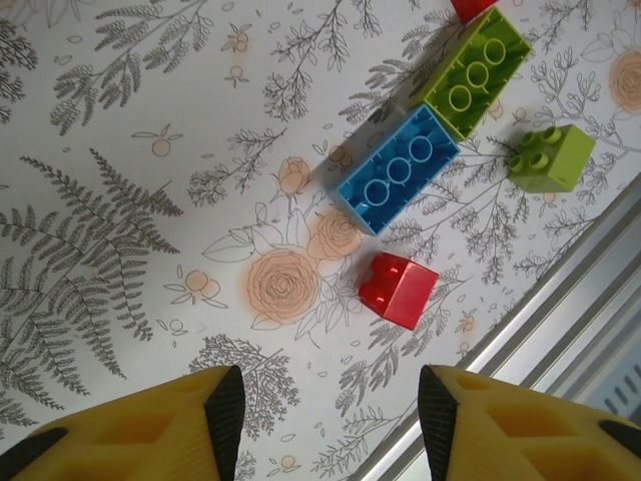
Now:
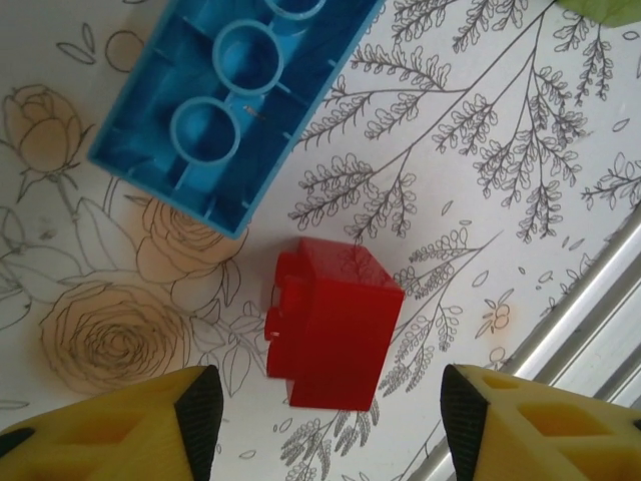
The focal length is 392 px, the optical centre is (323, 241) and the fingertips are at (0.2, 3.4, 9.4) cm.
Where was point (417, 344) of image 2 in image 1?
[425, 327]
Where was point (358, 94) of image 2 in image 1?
[422, 194]
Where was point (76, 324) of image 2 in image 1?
[268, 268]
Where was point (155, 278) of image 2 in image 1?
[313, 255]
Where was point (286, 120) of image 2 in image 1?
[405, 195]
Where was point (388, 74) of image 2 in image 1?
[436, 189]
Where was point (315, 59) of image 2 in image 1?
[420, 176]
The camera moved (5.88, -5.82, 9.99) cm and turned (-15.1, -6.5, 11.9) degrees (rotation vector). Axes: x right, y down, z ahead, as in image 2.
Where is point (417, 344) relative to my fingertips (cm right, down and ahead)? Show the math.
Match in image 1: (425, 327)
Lens distortion: small
Corrected for the turn = (425, 327) rotated by (15.1, 6.5, -11.9) degrees = (477, 196)
Shift in y = 196 − 344 = -148 px
Pixels from centre = 196 − 241 = -45 px
Depth = (focal length × move down − pixels from centre × move ahead) / shift = (392 × (-5.82) − (-45) × 9.99) / (-148) = (-2281.44 − (-449.55)) / (-148) = -1831.89 / (-148) = 12.4 cm
Right of the camera = (x − centre x) × depth / focal length = (417 − 323) × 12.4 / 392 = 3.0 cm
Down from the camera = (y − centre y) × depth / focal length = (344 − 241) × 12.4 / 392 = 3.3 cm
From the fingertips = (right, down, depth) − fingertips = (3.0, 3.3, 12.4) − (0.2, 3.4, 9.4) = (2.8, -0.1, 3.0) cm
Between the fingers? no
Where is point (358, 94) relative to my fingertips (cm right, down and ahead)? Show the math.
Match in image 1: (422, 194)
Lens distortion: small
Corrected for the turn = (422, 194) rotated by (15.1, 6.5, -11.9) degrees = (456, 52)
Shift in x = 456 − 358 = 98 px
Pixels from centre = 456 − 323 = 133 px
Depth = (focal length × move right − pixels from centre × move ahead) / shift = (392 × 5.88 − 133 × 9.99) / 98 = (2304.96 − 1328.67) / 98 = 976.29 / 98 = 10.0 cm
Right of the camera = (x − centre x) × depth / focal length = (358 − 323) × 10.0 / 392 = 0.9 cm
Down from the camera = (y − centre y) × depth / focal length = (94 − 241) × 10.0 / 392 = -3.8 cm
From the fingertips = (right, down, depth) − fingertips = (0.9, -3.8, 10.0) − (0.2, 3.4, 9.4) = (0.7, -7.2, 0.6) cm
Between the fingers? no
